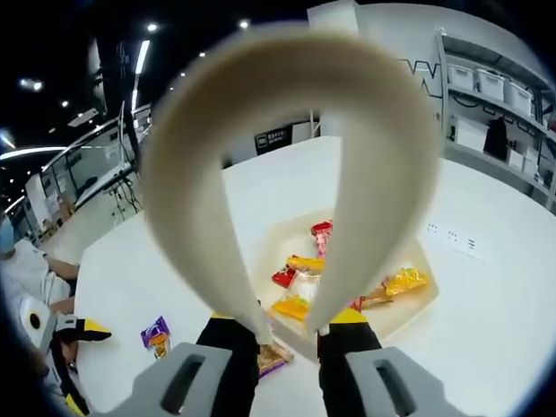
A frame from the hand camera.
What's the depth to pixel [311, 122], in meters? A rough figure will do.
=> 2.55 meters
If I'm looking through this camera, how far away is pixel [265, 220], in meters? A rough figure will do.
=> 0.33 meters
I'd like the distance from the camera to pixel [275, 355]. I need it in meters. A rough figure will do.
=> 0.13 meters
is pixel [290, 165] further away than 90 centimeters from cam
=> no
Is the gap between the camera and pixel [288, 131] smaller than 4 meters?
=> yes
